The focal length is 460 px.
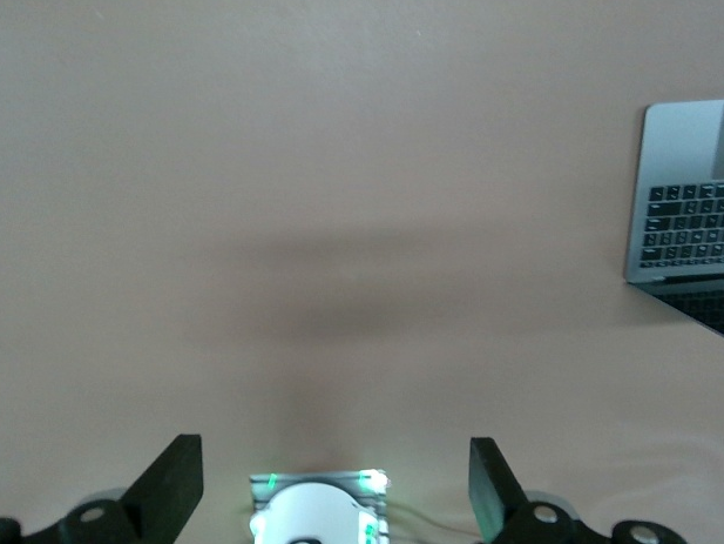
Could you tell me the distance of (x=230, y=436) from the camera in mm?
629

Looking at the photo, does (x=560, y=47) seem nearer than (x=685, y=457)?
Yes

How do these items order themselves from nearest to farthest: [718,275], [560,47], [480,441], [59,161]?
[480,441]
[560,47]
[59,161]
[718,275]

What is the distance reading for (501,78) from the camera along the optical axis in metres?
0.488

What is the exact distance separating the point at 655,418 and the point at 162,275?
68.9 centimetres

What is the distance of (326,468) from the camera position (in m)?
0.647

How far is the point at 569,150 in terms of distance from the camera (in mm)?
514

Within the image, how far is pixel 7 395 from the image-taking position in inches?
23.81

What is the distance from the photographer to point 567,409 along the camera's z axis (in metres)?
0.621

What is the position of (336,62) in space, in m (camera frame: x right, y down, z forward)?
(-0.027, -0.222, 0.482)

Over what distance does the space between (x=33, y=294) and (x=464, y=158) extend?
1.792 feet

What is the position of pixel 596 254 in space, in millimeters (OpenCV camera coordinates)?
(288, -22, 552)

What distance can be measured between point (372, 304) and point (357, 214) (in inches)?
4.55

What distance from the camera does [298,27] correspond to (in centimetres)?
47.1

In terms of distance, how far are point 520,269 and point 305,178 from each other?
0.282 metres

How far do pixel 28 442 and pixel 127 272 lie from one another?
1.002 ft

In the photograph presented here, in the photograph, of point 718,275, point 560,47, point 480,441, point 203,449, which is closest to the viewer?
point 480,441

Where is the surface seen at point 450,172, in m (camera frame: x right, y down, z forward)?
(0.101, -0.114, 0.519)

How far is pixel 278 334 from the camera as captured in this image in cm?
58.0

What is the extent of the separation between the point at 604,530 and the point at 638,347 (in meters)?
0.315

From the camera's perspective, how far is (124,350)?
1.922 ft

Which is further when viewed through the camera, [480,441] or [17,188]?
[17,188]

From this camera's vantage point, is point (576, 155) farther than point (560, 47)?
Yes
